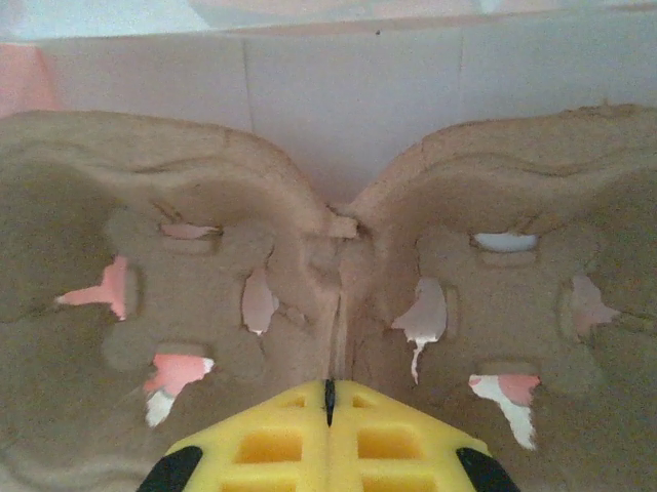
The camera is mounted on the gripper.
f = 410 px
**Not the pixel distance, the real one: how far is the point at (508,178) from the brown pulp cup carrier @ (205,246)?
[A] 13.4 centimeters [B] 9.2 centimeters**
B

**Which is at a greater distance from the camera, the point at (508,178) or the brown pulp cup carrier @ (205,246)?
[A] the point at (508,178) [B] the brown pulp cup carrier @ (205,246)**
B

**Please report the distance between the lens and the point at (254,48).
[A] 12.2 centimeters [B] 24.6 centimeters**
A

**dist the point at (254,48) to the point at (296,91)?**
1.8 centimeters

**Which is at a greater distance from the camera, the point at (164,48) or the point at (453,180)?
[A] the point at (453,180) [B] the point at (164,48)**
B

